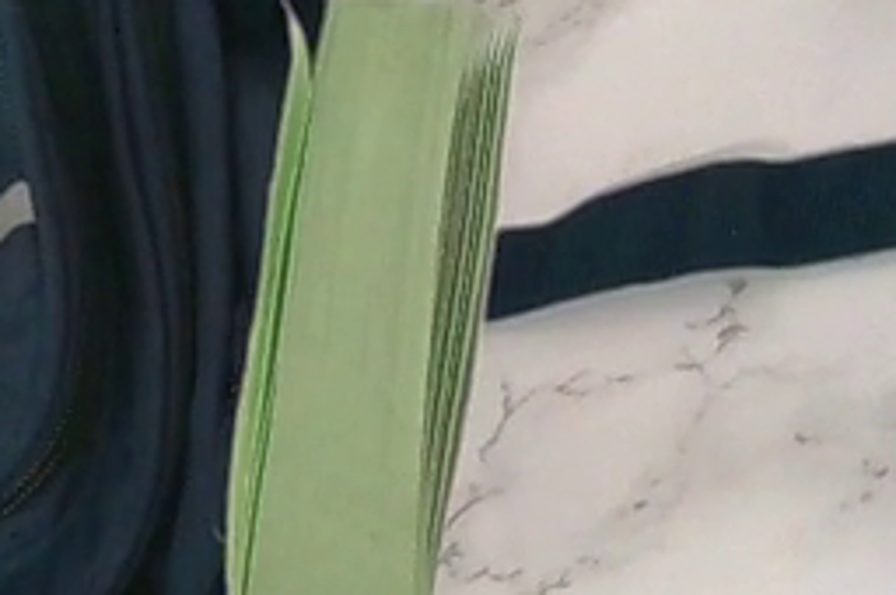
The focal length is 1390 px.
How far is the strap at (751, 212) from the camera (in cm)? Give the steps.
Real size ~ 2.4 cm
Opposite edges: (743, 163), (761, 267)
Apparent size = sqrt((761 - 743)**2 + (267 - 163)**2) = 106 px
Depth = focal length * real size / apparent size = 1390 * 2.4 / 106 = 31.5 cm
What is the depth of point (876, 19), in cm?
30.1
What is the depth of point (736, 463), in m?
0.276
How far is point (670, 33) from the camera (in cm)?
32.1
